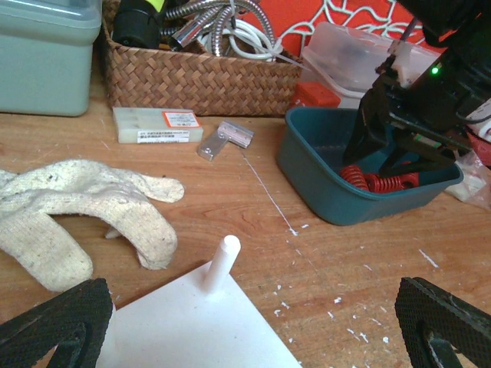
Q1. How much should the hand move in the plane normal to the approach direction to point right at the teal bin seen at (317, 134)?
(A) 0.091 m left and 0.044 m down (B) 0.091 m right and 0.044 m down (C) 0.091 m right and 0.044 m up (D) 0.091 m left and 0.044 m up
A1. B

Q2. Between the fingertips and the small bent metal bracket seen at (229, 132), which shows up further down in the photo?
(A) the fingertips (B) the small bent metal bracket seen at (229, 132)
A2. A

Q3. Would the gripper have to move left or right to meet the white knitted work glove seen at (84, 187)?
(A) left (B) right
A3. A

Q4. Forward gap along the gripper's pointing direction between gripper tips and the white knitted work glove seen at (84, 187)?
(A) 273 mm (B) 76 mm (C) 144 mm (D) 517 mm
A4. C

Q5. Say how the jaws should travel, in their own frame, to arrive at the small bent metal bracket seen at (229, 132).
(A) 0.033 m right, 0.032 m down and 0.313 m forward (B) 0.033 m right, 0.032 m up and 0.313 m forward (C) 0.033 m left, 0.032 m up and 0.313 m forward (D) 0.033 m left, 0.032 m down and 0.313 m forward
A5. D

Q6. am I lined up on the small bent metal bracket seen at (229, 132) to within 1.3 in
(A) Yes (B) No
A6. B

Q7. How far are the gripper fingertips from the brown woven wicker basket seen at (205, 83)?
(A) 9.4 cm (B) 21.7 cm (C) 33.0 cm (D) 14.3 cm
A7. C

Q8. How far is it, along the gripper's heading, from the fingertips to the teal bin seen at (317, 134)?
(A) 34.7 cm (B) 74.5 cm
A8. A

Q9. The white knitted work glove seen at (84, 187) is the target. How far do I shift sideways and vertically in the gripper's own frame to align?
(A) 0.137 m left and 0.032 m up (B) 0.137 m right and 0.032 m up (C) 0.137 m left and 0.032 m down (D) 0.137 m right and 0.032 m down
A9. C

